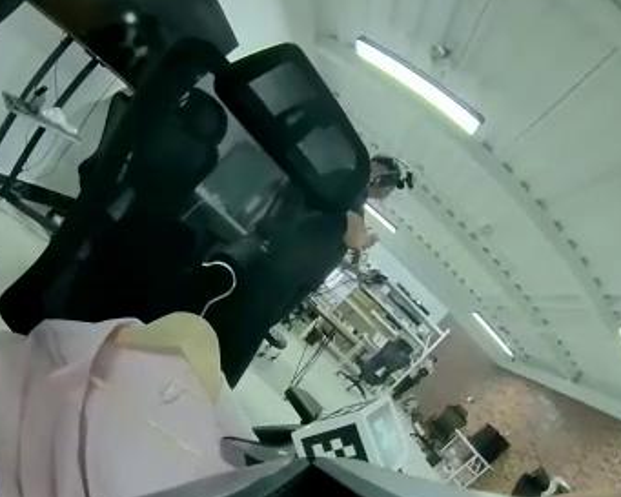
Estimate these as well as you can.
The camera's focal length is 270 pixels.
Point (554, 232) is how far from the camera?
Roughly 218.7 cm.

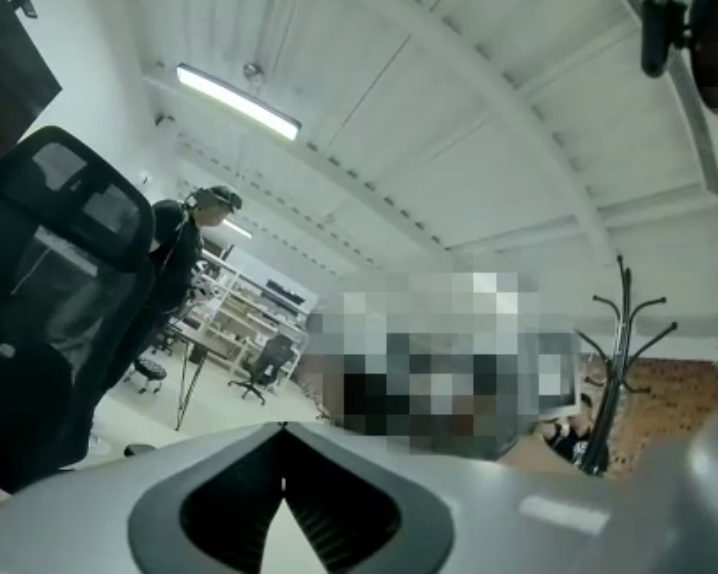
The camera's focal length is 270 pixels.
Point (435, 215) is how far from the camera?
Roughly 283.2 cm.

